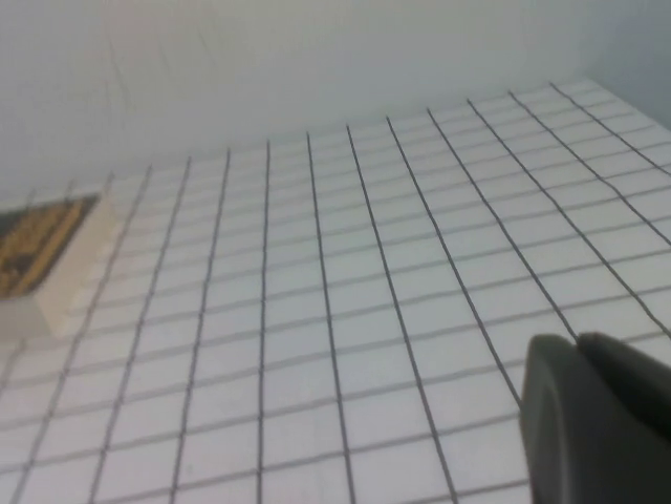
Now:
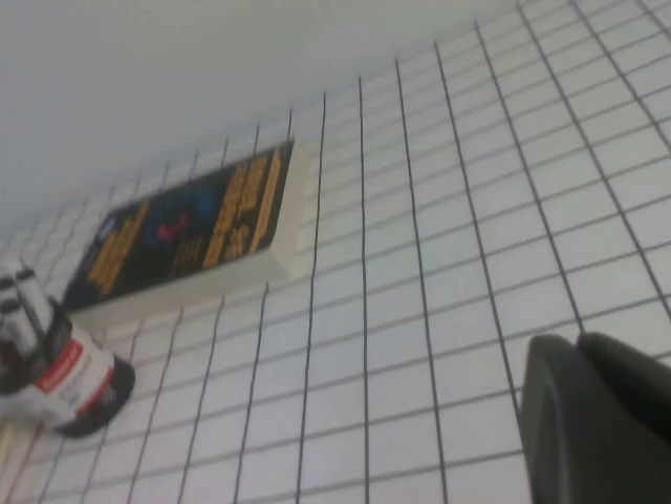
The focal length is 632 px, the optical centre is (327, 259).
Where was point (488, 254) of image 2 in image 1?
[268, 329]
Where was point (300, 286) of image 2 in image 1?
[61, 347]
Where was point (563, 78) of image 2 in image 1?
[373, 187]
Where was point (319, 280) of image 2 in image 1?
[84, 343]
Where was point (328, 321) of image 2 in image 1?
[79, 386]
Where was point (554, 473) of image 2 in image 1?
on the gripper
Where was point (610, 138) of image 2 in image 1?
[403, 241]
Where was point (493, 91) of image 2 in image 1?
[310, 189]
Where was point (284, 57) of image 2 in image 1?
[113, 121]
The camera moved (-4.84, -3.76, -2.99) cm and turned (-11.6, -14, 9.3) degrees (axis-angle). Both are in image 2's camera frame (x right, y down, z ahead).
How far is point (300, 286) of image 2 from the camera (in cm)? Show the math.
Same point in image 1: (61, 347)
Lens distortion: small
Corrected for the turn = (61, 347) rotated by (11.6, 14, -9.3) degrees = (237, 243)
Parallax in x = 237 - 300 = -63 px
Pixels from centre = 237 - 327 = -90 px
Depth = (focal length · move right - pixels from centre · move ahead) / parallax = (632 · (-4.84) - (-90) · (-2.99)) / (-63) = (-3058.88 - 269.1) / (-63) = -3327.98 / (-63) = 52.8 cm
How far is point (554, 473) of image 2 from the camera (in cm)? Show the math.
Same point in image 1: it moves with the camera, so can't triangulate
Estimated depth ≈ 9.8 cm
